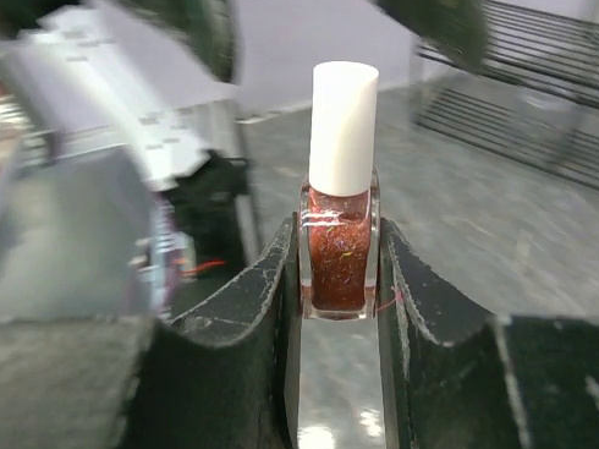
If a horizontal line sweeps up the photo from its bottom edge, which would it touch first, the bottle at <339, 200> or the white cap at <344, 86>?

the bottle

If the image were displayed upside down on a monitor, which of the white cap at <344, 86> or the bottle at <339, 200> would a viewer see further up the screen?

the bottle

